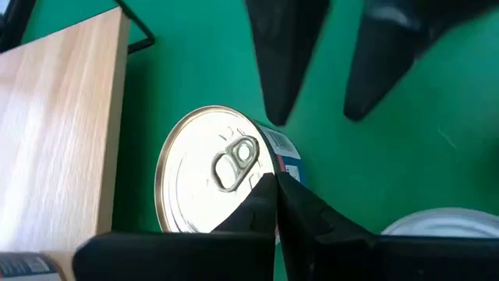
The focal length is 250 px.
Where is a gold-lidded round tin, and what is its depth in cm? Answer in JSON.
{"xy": [219, 153], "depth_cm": 12.7}
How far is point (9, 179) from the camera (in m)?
0.191
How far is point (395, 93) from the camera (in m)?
0.175
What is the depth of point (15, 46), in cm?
34.4
